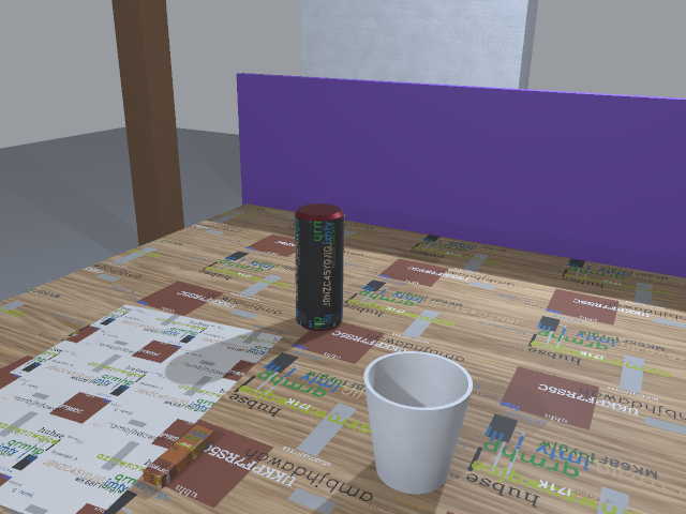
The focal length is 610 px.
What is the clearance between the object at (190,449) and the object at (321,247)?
7.9 inches
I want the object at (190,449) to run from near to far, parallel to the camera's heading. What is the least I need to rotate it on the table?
26°
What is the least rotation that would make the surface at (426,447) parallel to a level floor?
82°
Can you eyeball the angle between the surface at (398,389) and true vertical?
9°
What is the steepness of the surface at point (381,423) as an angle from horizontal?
81°
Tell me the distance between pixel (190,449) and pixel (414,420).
7.1 inches
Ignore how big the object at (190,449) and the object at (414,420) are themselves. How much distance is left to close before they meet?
5.1 inches
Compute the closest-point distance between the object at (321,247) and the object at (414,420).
7.6 inches
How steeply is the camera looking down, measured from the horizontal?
21°
